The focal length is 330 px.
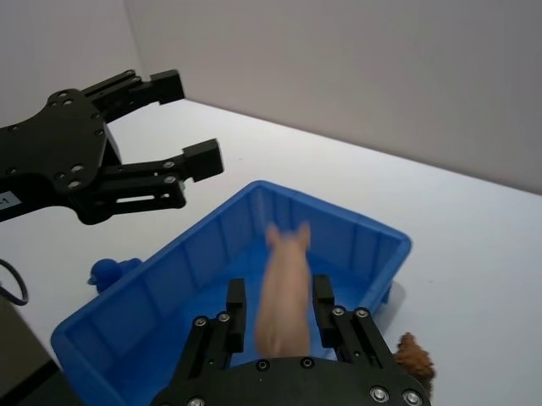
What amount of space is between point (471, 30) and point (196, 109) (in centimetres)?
51.1

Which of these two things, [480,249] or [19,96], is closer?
[480,249]

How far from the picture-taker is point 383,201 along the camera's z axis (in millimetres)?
436

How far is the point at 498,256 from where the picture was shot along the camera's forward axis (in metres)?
0.35

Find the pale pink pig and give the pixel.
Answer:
[284,292]

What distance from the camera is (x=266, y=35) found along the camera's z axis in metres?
0.56

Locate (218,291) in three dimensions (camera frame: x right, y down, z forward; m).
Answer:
(-0.051, 0.089, 0.336)

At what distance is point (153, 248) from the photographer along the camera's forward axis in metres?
0.40

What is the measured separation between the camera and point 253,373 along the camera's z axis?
106 mm

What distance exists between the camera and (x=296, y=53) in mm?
539

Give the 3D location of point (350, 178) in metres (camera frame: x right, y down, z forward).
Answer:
(0.116, -0.037, 0.482)

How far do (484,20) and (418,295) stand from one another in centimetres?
31.5

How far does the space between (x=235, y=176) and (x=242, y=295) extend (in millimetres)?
361

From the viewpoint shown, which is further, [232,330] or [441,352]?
[441,352]

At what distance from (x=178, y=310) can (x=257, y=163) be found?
277 mm

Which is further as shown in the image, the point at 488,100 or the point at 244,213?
the point at 488,100

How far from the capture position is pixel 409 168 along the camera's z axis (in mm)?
490

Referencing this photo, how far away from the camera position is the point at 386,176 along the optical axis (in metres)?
0.48
